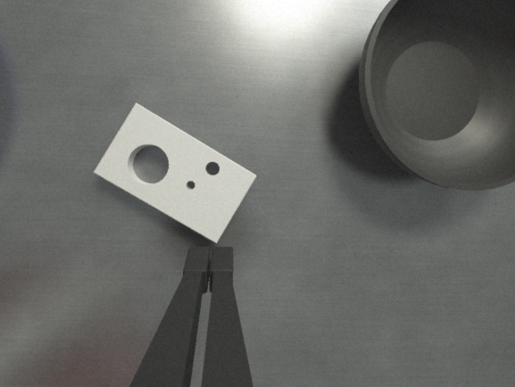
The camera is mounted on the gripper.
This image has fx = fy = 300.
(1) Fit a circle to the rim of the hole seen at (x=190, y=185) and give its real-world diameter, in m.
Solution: 0.005 meters
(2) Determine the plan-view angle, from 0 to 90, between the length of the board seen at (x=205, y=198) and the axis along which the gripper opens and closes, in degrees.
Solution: 31°
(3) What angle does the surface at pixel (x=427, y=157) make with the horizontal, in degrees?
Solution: 33°
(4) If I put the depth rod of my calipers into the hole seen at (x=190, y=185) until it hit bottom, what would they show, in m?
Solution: 0.008 meters
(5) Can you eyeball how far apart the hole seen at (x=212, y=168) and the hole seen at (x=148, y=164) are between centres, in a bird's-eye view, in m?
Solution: 0.034 meters
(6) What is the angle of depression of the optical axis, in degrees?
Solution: 81°
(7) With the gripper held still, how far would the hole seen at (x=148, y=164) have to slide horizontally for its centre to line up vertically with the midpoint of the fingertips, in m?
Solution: 0.053 meters
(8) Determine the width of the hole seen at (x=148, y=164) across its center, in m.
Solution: 0.022 meters
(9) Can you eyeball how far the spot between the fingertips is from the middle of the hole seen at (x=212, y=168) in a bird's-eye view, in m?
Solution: 0.039 meters
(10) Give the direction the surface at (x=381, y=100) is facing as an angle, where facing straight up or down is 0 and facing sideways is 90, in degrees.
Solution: 27°
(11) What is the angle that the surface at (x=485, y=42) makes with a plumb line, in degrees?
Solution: 57°
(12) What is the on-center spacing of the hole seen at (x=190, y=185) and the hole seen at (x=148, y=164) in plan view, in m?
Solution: 0.025 meters
